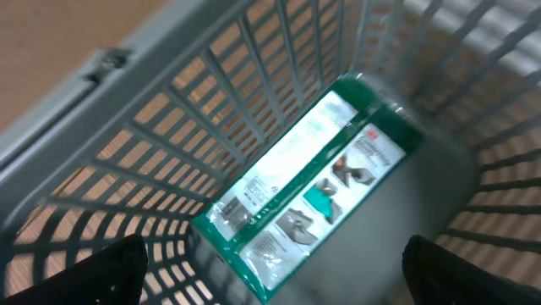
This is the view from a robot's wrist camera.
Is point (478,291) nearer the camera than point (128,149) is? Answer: Yes.
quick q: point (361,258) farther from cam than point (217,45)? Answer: Yes.
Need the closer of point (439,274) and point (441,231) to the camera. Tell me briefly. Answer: Closer: point (439,274)
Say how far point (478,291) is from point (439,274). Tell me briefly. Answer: About 1.4 centimetres.
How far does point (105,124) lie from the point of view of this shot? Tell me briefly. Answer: Estimated at 16.9 centimetres.
